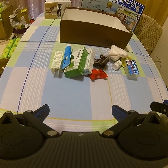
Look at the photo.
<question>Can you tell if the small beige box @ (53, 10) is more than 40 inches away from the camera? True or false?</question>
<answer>False</answer>
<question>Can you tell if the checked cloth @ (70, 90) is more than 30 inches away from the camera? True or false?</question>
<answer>False</answer>
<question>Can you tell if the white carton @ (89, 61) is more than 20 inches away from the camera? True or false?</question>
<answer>False</answer>
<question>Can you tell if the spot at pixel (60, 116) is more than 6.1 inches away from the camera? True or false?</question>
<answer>True</answer>
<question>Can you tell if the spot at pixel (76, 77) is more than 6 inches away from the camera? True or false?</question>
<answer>True</answer>
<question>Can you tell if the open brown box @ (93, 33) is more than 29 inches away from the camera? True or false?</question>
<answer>False</answer>
